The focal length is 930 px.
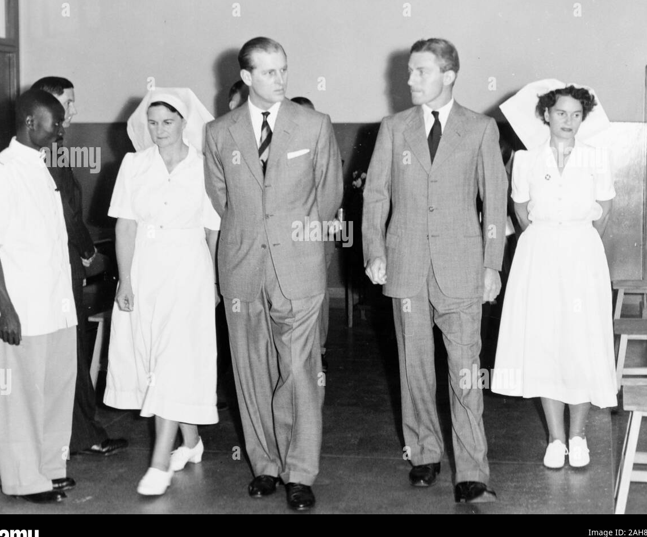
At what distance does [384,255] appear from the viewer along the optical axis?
4070 mm

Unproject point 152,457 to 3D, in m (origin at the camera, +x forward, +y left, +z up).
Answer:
(4.09, 0.75, -0.84)

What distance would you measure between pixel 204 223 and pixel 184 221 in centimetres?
11

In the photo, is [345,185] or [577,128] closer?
[577,128]

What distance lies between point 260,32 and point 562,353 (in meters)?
5.86

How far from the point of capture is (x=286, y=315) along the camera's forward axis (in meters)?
3.91

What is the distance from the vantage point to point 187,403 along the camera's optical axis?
13.4ft

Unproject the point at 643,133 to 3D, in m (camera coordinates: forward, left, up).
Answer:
(8.62, -2.99, 1.26)

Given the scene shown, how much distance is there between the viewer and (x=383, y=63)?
9066mm

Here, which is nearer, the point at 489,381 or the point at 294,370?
the point at 294,370

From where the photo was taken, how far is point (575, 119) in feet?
14.3

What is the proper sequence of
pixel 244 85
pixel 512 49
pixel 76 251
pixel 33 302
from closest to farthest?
pixel 33 302 < pixel 76 251 < pixel 244 85 < pixel 512 49

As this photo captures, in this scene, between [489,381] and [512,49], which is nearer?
[489,381]

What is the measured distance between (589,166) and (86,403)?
8.97 feet

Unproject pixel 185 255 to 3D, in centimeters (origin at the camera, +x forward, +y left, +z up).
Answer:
(410, 61, 6)

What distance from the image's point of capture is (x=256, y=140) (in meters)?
3.91

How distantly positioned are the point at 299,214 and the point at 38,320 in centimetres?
117

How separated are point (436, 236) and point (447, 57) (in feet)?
2.49

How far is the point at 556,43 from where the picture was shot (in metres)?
8.66

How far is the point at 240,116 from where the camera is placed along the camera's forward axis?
3944mm

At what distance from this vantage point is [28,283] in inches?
151

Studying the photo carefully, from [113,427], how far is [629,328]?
3026 mm

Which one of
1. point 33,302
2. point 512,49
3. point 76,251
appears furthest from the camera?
point 512,49
